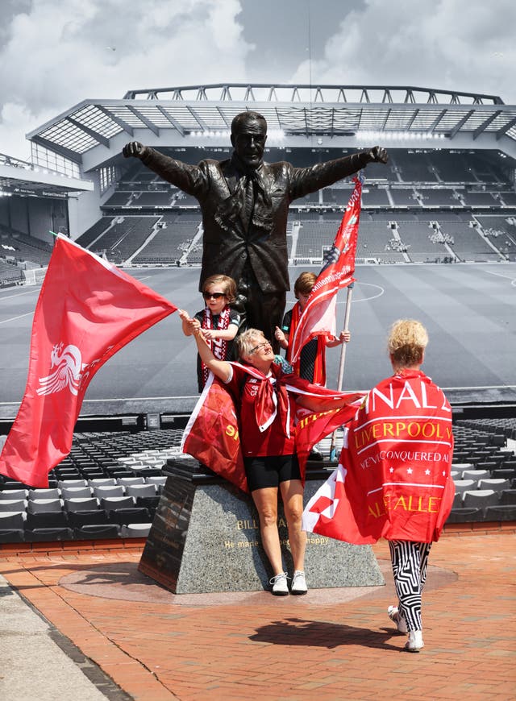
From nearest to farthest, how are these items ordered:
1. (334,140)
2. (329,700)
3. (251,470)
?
(329,700), (251,470), (334,140)

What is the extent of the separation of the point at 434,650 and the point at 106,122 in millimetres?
69029

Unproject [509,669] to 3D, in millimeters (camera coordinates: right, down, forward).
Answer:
(1168, 1482, 4215)

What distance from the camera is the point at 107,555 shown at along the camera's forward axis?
8.38m

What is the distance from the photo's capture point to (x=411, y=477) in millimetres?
4918

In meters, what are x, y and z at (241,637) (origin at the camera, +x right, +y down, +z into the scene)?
(-0.09, 1.58, 4.99)

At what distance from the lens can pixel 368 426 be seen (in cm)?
502

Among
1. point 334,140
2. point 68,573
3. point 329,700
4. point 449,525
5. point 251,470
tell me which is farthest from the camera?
point 334,140

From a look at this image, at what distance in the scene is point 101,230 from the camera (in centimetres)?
7181

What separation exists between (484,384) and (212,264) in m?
20.0

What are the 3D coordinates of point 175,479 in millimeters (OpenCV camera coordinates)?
(-599, 938, 6590)

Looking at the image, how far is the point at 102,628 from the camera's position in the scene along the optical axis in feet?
17.2

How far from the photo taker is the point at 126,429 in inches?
782

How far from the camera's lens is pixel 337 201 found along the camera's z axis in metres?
78.5

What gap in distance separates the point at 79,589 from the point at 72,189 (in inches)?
2493

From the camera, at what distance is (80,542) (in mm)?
8492

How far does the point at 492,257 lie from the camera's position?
64.8m

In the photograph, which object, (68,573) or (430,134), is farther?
(430,134)

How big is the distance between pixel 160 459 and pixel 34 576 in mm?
5975

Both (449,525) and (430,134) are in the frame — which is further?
(430,134)

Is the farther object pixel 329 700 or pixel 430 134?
pixel 430 134

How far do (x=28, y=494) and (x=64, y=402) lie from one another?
13.4ft

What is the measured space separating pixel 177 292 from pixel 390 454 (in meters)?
39.7
